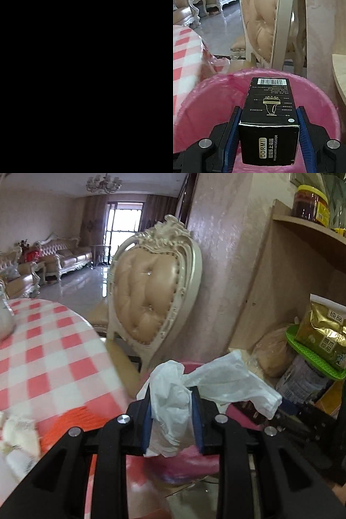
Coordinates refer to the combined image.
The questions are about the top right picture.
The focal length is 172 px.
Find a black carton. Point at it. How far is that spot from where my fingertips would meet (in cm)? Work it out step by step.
Where the fingertips would meet: at (270, 116), depth ≈ 12.9 cm
Black carton: at (269, 124), depth ≈ 9.7 cm
Forward = object depth - fingertip depth = 9.7 - 12.9 = -3.2 cm
Right of the fingertips ≈ -0.1 cm
Down from the fingertips ≈ -0.4 cm
Straight-line distance = sqrt(forward^2 + right^2 + down^2) = sqrt((-3.2)^2 + (-0.1)^2 + (-0.4)^2) = 3.2 cm
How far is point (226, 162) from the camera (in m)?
0.07
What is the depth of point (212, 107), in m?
0.30
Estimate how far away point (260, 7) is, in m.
0.51
